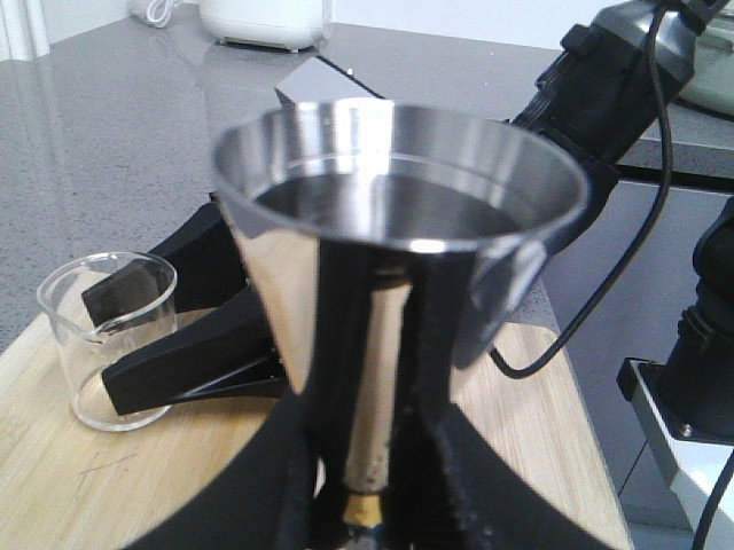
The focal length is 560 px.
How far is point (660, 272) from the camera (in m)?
0.848
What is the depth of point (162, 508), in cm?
21.0
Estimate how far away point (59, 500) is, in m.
0.208
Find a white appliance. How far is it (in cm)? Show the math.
Position in the image: (291, 25)
Edges: (204, 25), (326, 25)
Size in the image = 326 − 204 = 122 px
Physical size ≈ 19.8 cm
Depth = focal length × physical size ÷ size in the image = 560 × 19.8 ÷ 122 = 90.9 cm
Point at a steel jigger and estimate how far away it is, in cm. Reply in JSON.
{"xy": [393, 226], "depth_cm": 9.3}
